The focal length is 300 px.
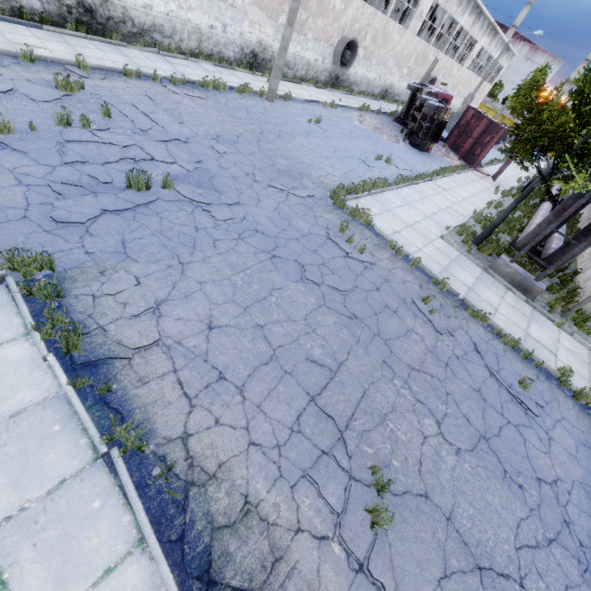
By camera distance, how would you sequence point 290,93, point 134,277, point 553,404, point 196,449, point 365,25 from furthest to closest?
point 365,25, point 290,93, point 553,404, point 134,277, point 196,449

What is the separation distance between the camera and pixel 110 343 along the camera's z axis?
428 cm

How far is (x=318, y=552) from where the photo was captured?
3.55m

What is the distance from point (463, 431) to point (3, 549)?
6507 millimetres

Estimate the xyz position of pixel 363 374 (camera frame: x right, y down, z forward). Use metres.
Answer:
(1.28, 1.49, 5.57)

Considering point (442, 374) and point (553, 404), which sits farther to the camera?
point (553, 404)

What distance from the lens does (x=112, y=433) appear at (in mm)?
3596

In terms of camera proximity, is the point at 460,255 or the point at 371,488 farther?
the point at 460,255

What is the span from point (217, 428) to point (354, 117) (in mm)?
21892

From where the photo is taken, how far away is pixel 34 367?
3764 mm

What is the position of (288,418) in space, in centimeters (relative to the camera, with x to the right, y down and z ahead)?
(-11, 188, 451)

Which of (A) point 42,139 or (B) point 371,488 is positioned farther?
(A) point 42,139

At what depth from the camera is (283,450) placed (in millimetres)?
4180

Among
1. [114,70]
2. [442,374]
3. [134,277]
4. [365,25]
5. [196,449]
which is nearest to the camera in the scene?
[196,449]

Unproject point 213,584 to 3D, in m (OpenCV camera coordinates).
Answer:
(-0.85, 2.99, 3.06)

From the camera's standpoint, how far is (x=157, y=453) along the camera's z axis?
362cm

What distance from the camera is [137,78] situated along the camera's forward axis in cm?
1116

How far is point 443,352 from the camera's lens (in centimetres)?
692

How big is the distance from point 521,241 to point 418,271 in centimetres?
500

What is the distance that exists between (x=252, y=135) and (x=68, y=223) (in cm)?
825

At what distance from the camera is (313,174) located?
11.1 meters

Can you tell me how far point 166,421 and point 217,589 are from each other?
6.04 feet

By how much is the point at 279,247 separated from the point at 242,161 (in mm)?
4232
